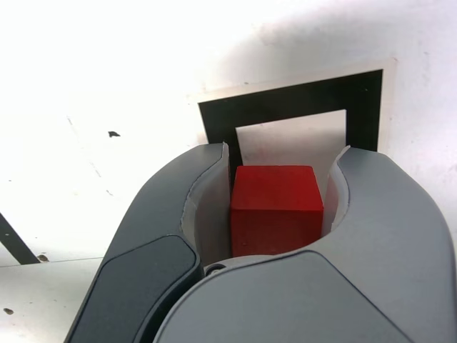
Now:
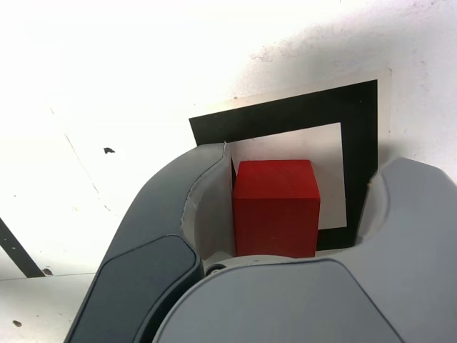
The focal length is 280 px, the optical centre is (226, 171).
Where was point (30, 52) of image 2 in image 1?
[31, 29]
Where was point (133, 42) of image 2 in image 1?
[144, 23]
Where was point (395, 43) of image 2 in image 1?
[402, 34]
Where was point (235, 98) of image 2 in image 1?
[245, 83]
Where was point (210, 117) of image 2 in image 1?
[219, 102]
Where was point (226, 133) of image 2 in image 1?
[235, 118]
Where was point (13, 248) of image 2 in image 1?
[7, 234]
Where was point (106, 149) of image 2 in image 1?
[110, 133]
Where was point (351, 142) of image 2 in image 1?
[355, 129]
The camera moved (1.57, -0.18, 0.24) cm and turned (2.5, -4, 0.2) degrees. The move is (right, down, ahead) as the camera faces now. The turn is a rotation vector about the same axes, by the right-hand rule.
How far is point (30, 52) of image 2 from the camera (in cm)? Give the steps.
Match in image 1: (31, 29)
Lens distortion: small
Without the rotation = (31, 29) rotated by (-2.5, 4, -0.2) degrees = (62, 50)
Disparity in x = 62 - 30 = 32 px
Pixels from centre = 62 - 226 = -164 px
Depth = (focal length * move right - pixels from centre * move ahead) / disparity = (280 * 1.57 - (-164) * 0.24) / 32 = (439.6 - (-39.36)) / 32 = 478.96 / 32 = 15.0 cm
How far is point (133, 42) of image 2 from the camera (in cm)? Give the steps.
Match in image 1: (144, 23)
Lens distortion: small
Without the rotation = (144, 23) rotated by (-2.5, 4, -0.2) degrees = (166, 41)
Disparity in x = 166 - 133 = 33 px
Pixels from centre = 166 - 226 = -60 px
Depth = (focal length * move right - pixels from centre * move ahead) / disparity = (280 * 1.57 - (-60) * 0.24) / 33 = (439.6 - (-14.4)) / 33 = 454 / 33 = 13.8 cm
